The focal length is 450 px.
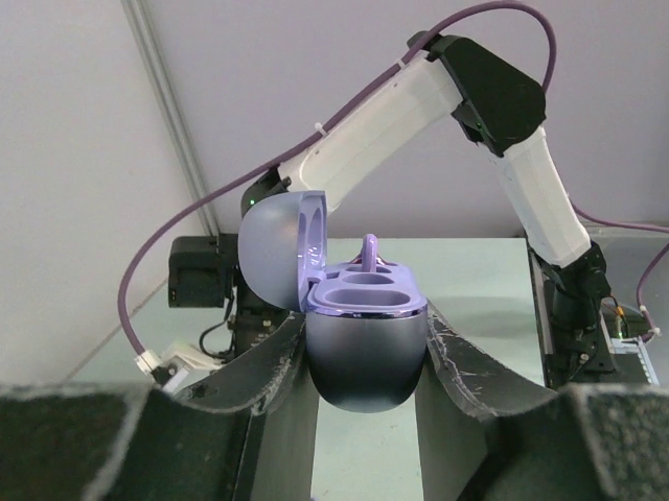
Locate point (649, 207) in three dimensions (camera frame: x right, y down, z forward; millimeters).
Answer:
(599, -83, 799)

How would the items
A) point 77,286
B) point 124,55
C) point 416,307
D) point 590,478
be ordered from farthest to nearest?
point 124,55 > point 77,286 > point 416,307 > point 590,478

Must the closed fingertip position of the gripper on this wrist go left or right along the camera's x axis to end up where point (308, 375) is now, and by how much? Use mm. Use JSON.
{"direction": "left", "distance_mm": 17}

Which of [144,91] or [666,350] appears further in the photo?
[144,91]

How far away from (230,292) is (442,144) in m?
0.563

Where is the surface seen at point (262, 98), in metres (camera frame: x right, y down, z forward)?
(-0.141, -0.305, 0.915)

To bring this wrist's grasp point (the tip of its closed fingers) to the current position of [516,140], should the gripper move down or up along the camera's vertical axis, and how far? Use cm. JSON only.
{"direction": "up", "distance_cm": 12.7}

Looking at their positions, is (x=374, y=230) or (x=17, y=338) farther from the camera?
(x=374, y=230)

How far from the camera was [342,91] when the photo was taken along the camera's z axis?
33.89 inches

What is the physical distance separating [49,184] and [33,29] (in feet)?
0.744

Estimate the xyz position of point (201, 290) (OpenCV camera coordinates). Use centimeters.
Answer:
(-12.7, 3.9, 44.6)

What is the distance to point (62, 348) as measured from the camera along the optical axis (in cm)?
74.7

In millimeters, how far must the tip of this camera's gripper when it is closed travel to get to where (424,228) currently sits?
829

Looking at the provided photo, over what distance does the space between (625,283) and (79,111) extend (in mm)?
938

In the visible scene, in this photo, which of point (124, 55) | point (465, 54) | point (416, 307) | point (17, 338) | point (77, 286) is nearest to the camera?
point (416, 307)

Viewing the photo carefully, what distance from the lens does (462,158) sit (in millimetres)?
858

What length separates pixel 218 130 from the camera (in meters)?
0.983

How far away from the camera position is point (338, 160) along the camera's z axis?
42.1cm

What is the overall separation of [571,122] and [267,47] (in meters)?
0.578

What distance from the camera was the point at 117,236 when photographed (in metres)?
0.852

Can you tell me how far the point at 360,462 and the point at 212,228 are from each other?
0.759m

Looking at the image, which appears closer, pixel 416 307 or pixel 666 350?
pixel 416 307

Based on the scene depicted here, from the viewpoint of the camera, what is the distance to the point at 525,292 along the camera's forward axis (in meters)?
0.712

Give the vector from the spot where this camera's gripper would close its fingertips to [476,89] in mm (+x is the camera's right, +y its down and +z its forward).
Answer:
(115, -164, 243)

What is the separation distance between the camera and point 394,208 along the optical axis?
95.2cm

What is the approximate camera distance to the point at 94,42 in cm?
80.5

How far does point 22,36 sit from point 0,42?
36 mm
